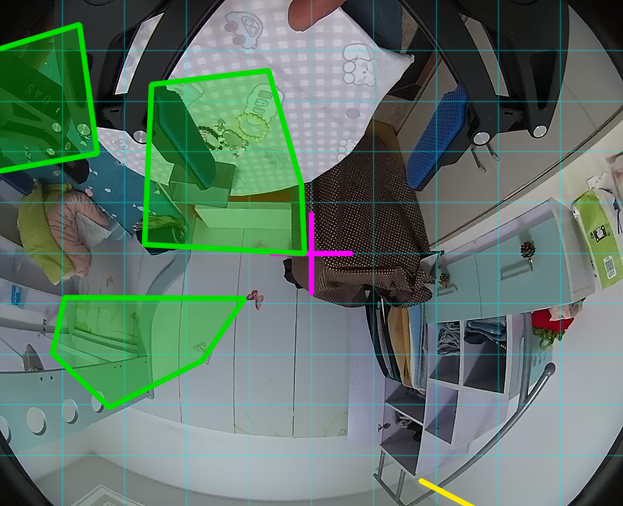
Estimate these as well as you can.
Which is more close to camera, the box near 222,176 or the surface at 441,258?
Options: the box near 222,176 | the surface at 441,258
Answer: the box near 222,176
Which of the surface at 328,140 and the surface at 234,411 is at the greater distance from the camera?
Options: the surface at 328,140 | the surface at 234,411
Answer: the surface at 234,411
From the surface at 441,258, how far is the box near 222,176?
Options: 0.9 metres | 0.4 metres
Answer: 0.9 metres
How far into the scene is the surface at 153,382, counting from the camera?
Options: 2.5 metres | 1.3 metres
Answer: 1.3 metres
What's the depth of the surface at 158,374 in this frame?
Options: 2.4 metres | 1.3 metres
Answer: 1.3 metres
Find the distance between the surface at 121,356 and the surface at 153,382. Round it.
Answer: 0.3 metres
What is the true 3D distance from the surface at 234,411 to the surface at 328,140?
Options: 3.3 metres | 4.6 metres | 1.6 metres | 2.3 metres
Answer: 1.6 metres
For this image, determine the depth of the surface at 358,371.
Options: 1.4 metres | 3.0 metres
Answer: 1.4 metres
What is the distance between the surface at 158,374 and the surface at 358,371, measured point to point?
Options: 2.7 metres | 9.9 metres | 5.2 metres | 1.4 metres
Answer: 1.4 metres
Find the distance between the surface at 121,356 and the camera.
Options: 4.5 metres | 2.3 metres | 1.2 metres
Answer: 1.2 metres
